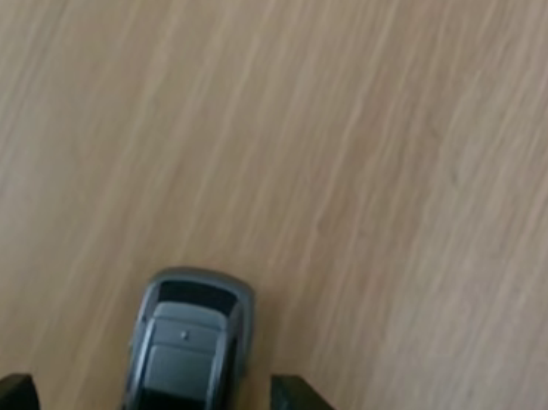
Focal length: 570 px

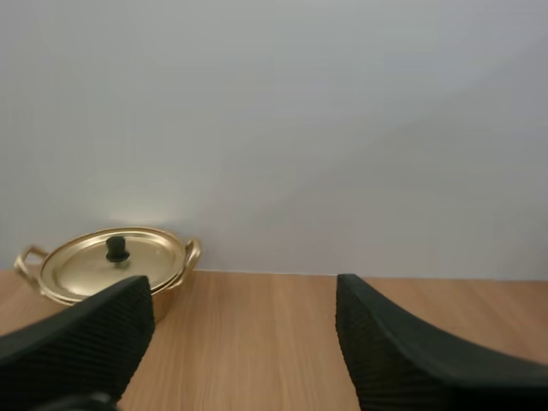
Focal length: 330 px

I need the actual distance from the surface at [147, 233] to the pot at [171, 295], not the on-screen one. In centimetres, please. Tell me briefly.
Somewhere around 10.2cm.

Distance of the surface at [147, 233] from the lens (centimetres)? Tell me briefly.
I'd estimate 48.7cm.

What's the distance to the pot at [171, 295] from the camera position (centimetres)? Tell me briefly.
Its depth is about 44.5cm.

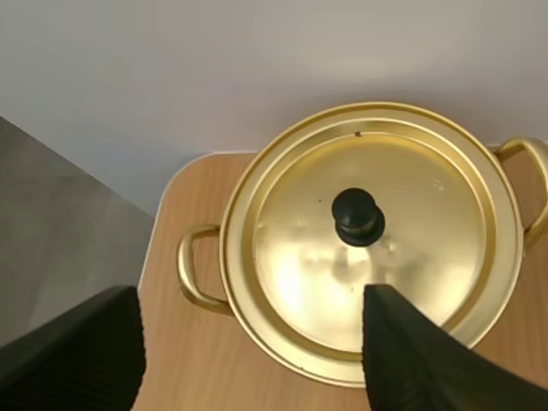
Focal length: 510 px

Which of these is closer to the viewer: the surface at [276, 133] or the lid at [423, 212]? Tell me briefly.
Pretty sure it's the lid at [423, 212].

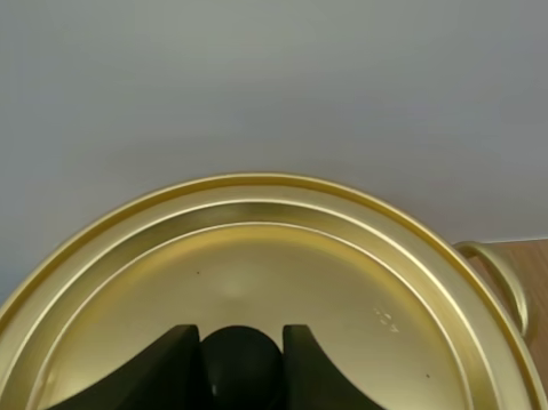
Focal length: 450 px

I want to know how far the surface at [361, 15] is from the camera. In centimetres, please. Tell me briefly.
15.1cm from the camera.

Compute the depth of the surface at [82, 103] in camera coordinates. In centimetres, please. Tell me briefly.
18.4cm or so.

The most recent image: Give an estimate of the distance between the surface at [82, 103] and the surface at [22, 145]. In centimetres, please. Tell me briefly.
Looks like 4.5cm.

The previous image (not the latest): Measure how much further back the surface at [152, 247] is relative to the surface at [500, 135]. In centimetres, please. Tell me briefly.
Around 6.7cm, I think.

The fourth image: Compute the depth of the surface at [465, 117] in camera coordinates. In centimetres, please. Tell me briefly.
19.0cm, roughly.

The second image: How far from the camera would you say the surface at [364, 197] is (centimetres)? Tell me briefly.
51.2cm from the camera.

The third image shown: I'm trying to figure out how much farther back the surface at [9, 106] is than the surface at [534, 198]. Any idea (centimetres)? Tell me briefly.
8.2cm behind.

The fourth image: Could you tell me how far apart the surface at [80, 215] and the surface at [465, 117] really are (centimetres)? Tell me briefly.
Looks like 20.7cm.

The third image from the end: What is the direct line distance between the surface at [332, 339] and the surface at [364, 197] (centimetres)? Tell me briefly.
Around 21.3cm, point to point.

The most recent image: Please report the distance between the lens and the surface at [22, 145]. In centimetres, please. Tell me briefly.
Around 20.5cm.

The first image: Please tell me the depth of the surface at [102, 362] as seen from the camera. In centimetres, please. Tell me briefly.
The depth is 13.8cm.

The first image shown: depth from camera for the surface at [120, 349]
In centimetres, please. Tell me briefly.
Somewhere near 13.9cm.

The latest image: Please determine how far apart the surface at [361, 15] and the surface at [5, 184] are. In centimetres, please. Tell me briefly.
roughly 19.0cm

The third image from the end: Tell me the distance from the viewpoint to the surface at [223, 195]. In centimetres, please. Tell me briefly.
Estimated at 49.2cm.

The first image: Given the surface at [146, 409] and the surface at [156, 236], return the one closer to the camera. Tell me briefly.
The surface at [146, 409], I think.

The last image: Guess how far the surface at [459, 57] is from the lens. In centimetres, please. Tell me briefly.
16.5cm.

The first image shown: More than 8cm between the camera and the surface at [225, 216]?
yes

